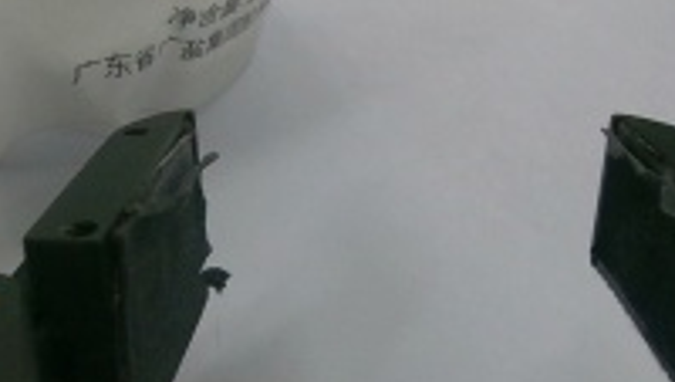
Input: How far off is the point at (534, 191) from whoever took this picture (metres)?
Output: 0.183 m or so.
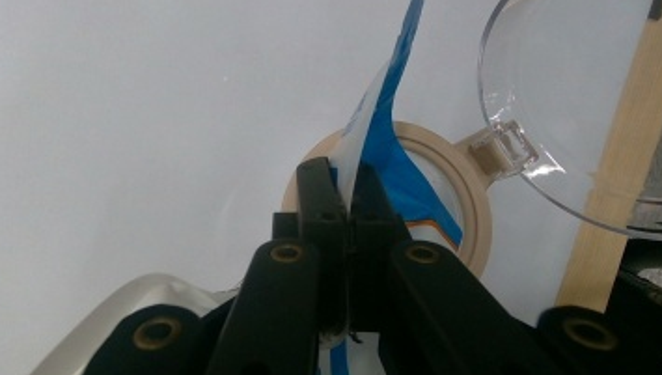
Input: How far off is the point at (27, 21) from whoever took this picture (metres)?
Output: 0.237 m or so.
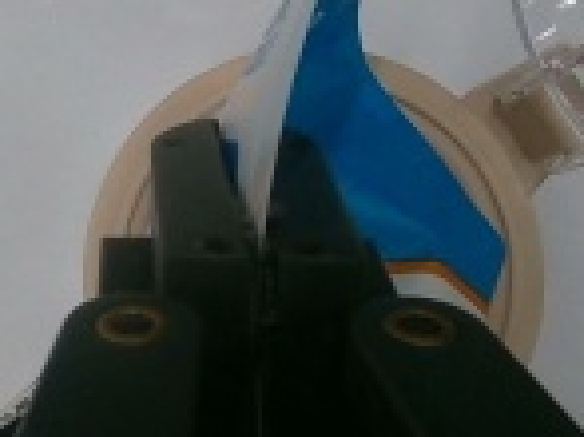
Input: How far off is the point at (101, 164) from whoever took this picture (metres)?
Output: 0.236 m or so.
